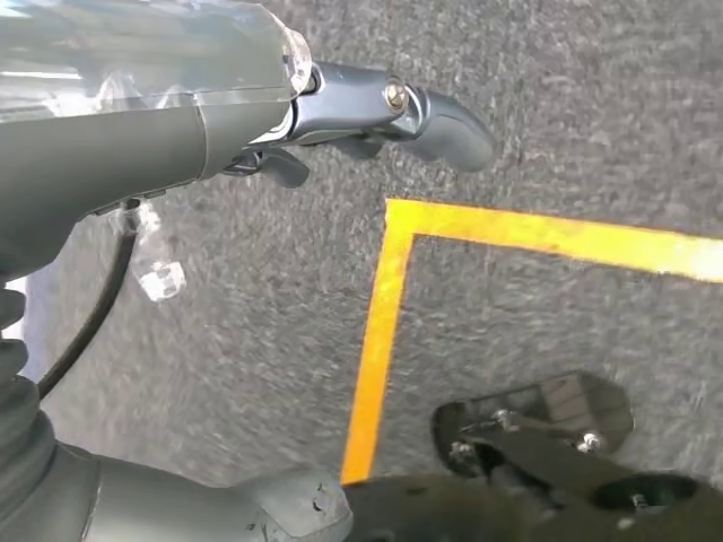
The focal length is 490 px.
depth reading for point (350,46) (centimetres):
40
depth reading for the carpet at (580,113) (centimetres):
32
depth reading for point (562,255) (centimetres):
32
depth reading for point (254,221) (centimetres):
45
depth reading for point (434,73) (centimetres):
36
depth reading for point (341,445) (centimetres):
40
